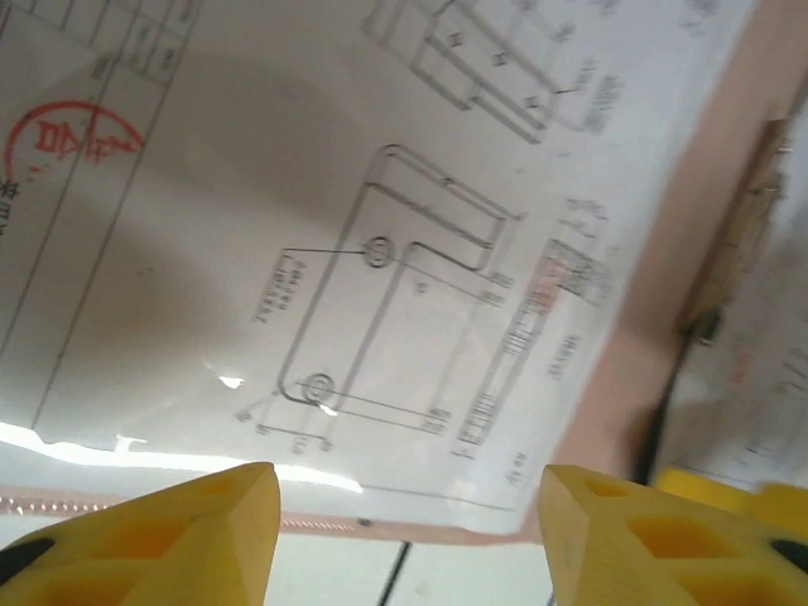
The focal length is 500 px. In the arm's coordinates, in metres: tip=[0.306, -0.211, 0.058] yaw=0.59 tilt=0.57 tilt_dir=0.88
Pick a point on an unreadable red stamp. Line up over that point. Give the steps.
Unreadable red stamp: pixel (66, 136)
Where the gripper would land: (310, 385)
Offset right in the image ≈ -0.045 m
Offset up in the image ≈ 0.064 m
Image right, in the arm's axes = (cos(yaw), sin(yaw)) = (cos(0.59), sin(0.59)) = (0.831, 0.556)
Image up, in the arm's axes = (-sin(yaw), cos(yaw)) = (-0.556, 0.831)
Move = offset right * image right + offset up * image up = -0.045 * (0.831, 0.556) + 0.064 * (-0.556, 0.831) = (-0.073, 0.028) m
New position = tip + move = (0.306, -0.211) + (-0.073, 0.028) = (0.233, -0.183) m
Length of the move = sqrt((-0.073)^2 + 0.028^2) = 0.078 m
Lined up already (within 0.02 m)? 0.078 >= 0.02, so no
